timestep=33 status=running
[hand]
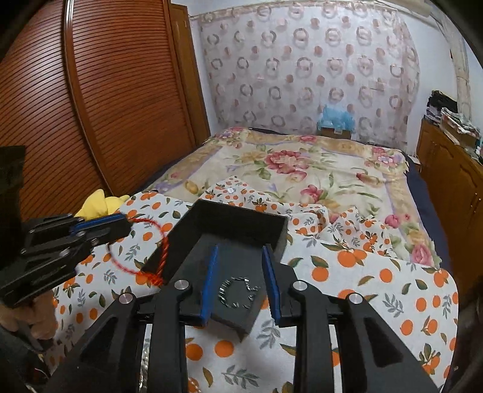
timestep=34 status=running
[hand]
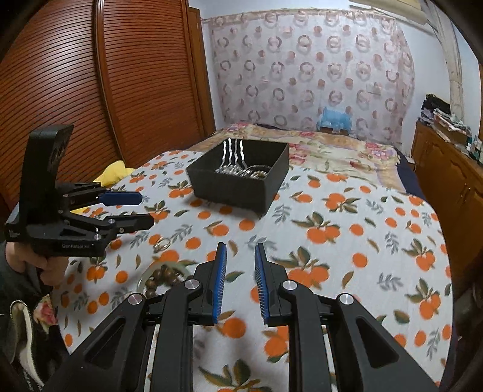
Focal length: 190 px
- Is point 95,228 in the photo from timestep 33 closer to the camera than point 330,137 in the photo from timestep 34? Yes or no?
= yes
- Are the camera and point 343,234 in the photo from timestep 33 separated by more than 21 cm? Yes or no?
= yes
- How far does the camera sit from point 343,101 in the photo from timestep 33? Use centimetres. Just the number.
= 142.5
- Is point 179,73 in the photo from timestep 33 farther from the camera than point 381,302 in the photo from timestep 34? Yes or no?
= yes
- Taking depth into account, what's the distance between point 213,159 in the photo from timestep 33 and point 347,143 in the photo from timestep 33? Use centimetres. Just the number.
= 88.5
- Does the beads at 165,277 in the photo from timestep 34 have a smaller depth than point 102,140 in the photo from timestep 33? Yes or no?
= yes
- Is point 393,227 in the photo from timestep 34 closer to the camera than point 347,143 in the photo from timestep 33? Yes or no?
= yes
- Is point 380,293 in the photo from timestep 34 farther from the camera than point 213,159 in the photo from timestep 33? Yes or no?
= no
